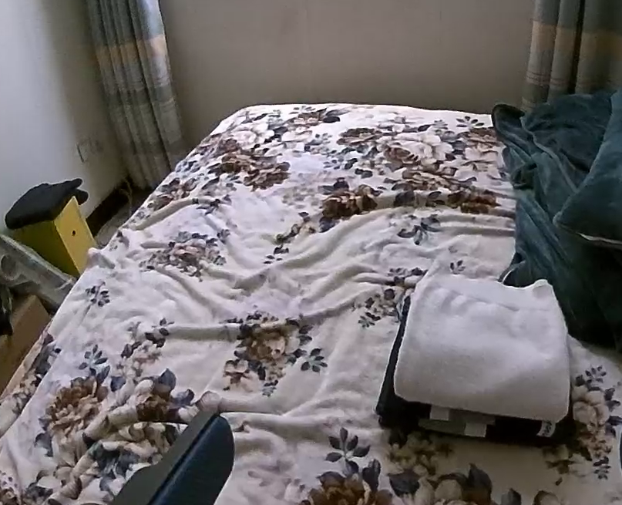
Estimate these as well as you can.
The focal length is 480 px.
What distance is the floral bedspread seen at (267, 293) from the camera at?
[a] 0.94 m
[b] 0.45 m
a
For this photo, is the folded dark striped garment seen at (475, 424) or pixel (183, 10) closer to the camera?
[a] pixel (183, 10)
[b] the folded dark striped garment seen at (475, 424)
b
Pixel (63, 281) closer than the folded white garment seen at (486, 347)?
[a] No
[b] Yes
a
